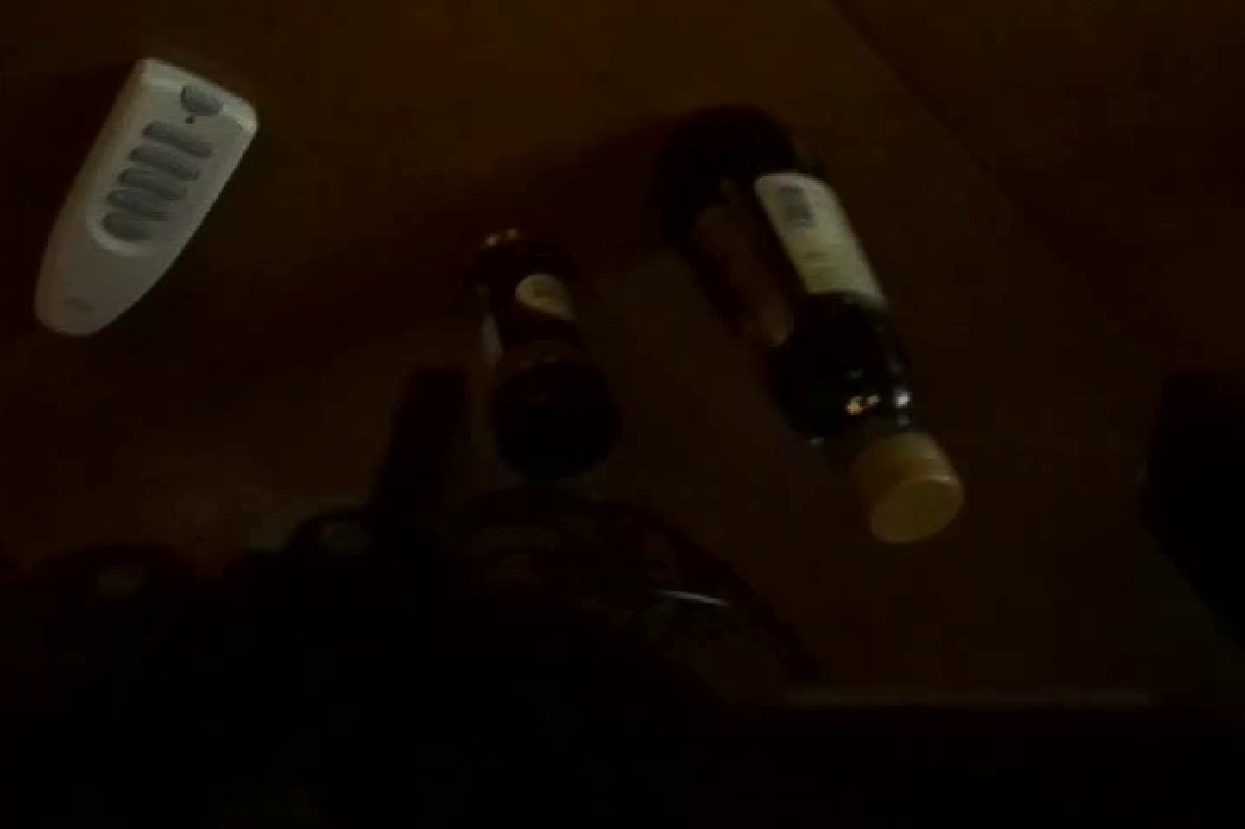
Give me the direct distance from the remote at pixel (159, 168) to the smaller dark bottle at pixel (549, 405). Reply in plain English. It comes to 178 millimetres.
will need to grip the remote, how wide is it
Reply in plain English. About 49 millimetres.
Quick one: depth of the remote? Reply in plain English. I'd estimate 493 millimetres.
